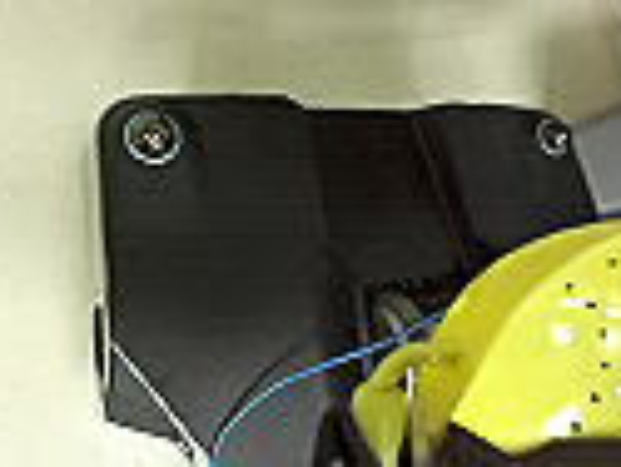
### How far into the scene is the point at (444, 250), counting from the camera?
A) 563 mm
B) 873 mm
A)

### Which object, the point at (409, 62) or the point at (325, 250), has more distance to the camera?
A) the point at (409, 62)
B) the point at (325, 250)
A)

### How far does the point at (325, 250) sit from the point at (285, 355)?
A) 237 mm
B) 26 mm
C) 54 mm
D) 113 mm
D)

